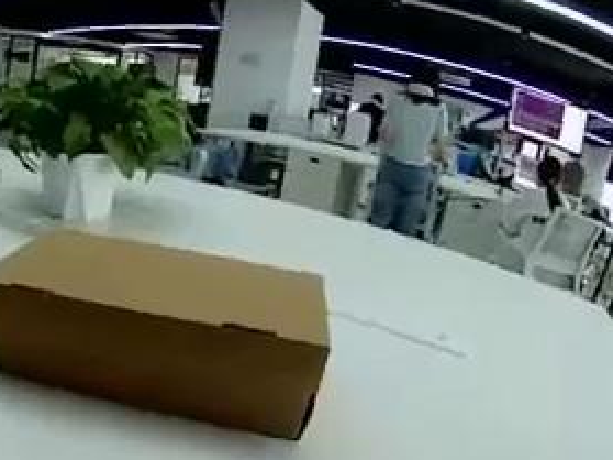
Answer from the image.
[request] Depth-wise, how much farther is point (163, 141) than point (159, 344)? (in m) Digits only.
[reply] 0.48
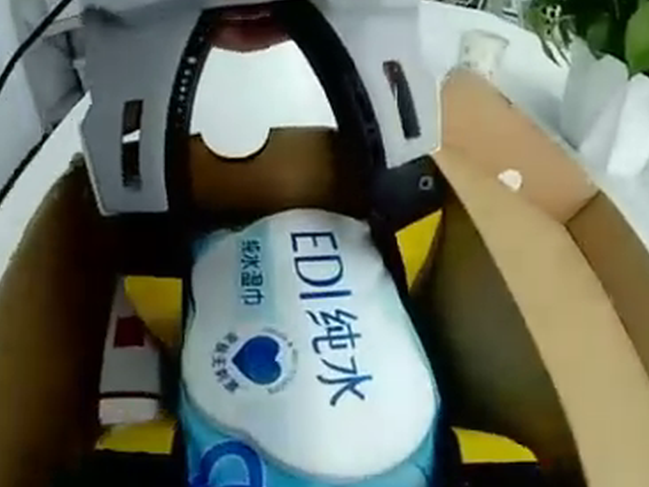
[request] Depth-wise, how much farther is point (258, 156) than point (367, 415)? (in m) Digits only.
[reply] 0.06
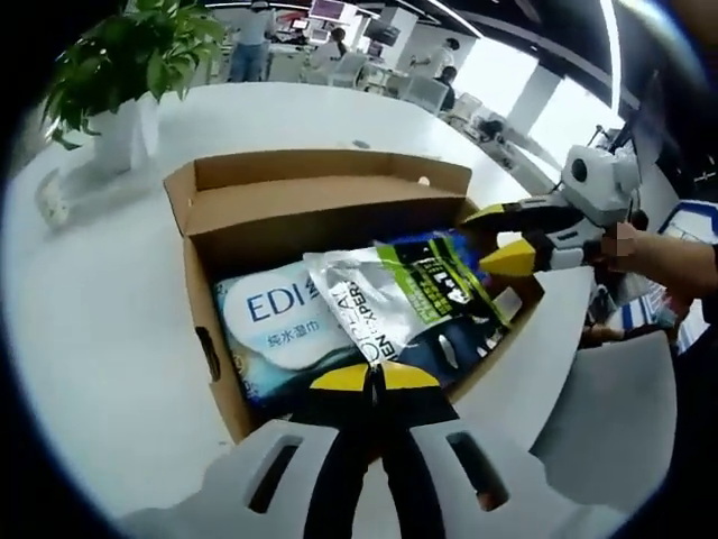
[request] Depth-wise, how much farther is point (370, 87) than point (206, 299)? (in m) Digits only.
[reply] 3.21
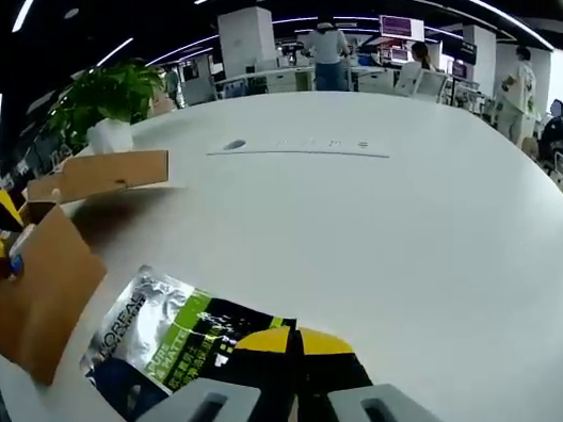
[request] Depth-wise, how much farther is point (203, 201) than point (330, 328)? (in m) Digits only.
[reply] 0.13
